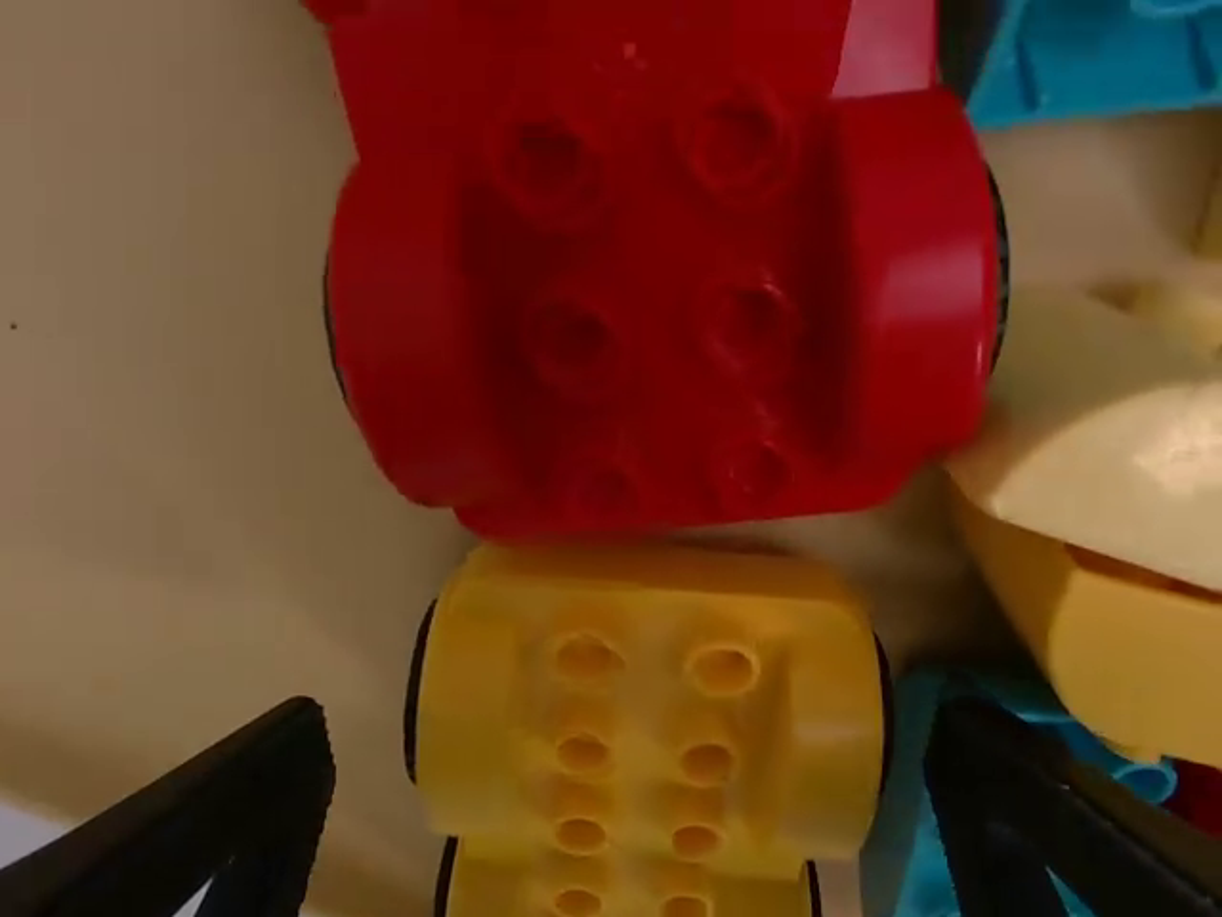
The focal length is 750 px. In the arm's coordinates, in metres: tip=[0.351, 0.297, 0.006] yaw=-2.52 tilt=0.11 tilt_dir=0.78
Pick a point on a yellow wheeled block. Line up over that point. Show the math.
Yellow wheeled block: pixel (646, 698)
Spot straight below the gripper: (631, 736)
Offset right in the picture ~ 0.002 m
Offset up in the picture ~ 0.008 m
Picture right, in the arm's axes = (cos(yaw), sin(yaw)) = (cos(-2.52), sin(-2.52)) = (-0.813, -0.582)
Picture up, in the arm's axes = (-sin(yaw), cos(yaw)) = (0.582, -0.813)
Move = offset right * picture right + offset up * picture up = 0.002 * (-0.813, -0.582) + 0.008 * (0.582, -0.813) = (0.003, -0.008) m
New position = tip + move = (0.351, 0.297) + (0.003, -0.008) = (0.354, 0.289) m
Distance to move = sqrt(0.003**2 + (-0.008)**2) = 0.009 m
Lined up to begin with (within 0.02 m)? 0.009 < 0.02, so yes
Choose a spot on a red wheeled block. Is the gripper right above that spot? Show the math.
Red wheeled block: pixel (657, 316)
Spot straight below the gripper: (631, 736)
Offset right in the picture ~ 0.002 m
Offset up in the picture ~ 0.055 m
Picture right, in the arm's axes = (cos(yaw), sin(yaw)) = (cos(-2.52), sin(-2.52)) = (-0.813, -0.582)
Picture up, in the arm's axes = (-sin(yaw), cos(yaw)) = (0.582, -0.813)
Move = offset right * picture right + offset up * picture up = 0.002 * (-0.813, -0.582) + 0.055 * (0.582, -0.813) = (0.030, -0.046) m
New position = tip + move = (0.351, 0.297) + (0.030, -0.046) = (0.381, 0.251) m
Distance to move = sqrt(0.030**2 + (-0.046)**2) = 0.055 m
Lined up (within 0.02 m)? 0.055 >= 0.02, so no
